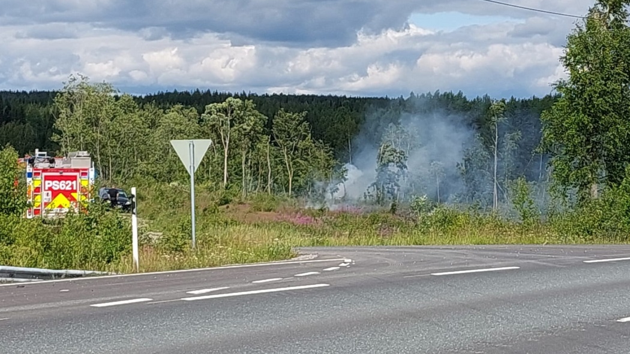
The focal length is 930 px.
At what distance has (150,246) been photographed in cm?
2053

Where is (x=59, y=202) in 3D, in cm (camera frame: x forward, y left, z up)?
(2836, 782, -79)

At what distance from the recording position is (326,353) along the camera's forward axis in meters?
8.73

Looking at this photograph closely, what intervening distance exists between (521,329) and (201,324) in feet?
11.5

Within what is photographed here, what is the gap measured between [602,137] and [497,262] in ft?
91.6

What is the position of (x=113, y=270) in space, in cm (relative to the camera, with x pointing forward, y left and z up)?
(1704, 371, -172)

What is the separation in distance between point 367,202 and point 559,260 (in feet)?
168

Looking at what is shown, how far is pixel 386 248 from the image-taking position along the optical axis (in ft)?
92.2

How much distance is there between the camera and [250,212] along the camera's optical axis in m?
59.6

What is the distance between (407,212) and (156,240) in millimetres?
40253

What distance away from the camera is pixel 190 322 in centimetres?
1028

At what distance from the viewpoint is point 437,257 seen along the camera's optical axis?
21415 mm

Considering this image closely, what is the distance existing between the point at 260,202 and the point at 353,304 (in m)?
50.8

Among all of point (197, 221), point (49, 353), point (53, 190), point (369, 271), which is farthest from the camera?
point (197, 221)

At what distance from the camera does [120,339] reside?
9.18 metres

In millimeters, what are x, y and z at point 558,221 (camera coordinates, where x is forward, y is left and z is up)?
(35743, -9284, -1718)

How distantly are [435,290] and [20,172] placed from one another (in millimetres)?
11868

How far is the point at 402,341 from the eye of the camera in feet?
30.9

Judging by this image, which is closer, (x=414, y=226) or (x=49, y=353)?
(x=49, y=353)

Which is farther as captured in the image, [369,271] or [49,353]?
[369,271]

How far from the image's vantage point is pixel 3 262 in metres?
17.3

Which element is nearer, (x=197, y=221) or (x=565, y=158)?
(x=197, y=221)

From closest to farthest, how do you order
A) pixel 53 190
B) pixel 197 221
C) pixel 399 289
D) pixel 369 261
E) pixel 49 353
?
pixel 49 353 → pixel 399 289 → pixel 369 261 → pixel 53 190 → pixel 197 221
